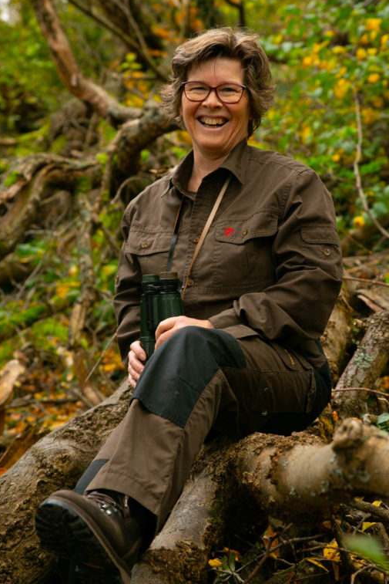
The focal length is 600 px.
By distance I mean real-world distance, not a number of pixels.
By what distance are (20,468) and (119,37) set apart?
20.6ft

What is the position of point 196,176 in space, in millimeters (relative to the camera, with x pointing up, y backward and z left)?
(530, -2722, -7)

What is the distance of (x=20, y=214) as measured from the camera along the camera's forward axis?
4639 millimetres

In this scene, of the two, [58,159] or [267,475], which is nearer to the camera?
[267,475]

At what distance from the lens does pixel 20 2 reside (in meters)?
10.0

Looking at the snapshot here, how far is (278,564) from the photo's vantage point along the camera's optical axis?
8.33ft

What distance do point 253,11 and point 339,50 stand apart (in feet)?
19.1

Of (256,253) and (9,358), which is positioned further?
(9,358)

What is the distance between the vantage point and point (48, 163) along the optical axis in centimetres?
471

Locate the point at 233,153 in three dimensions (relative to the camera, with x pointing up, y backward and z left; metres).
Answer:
(0.61, -2.58, -0.17)

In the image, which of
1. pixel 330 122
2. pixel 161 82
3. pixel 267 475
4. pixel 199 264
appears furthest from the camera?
pixel 161 82

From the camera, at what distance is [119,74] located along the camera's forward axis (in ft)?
24.9

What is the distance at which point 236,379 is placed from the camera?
196 cm

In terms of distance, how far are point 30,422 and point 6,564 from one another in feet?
6.74

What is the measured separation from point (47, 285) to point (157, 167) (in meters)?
1.45

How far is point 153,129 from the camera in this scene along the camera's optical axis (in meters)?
4.16

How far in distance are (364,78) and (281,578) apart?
4450 millimetres

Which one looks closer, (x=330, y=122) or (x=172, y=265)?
(x=172, y=265)

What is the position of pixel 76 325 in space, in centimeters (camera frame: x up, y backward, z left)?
(-22, -406, 79)

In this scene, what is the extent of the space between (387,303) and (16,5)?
10.2 m

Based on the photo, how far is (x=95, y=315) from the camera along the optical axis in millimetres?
4415

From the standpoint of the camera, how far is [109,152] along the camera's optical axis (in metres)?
4.48

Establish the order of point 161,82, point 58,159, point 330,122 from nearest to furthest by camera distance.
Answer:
point 58,159 → point 330,122 → point 161,82
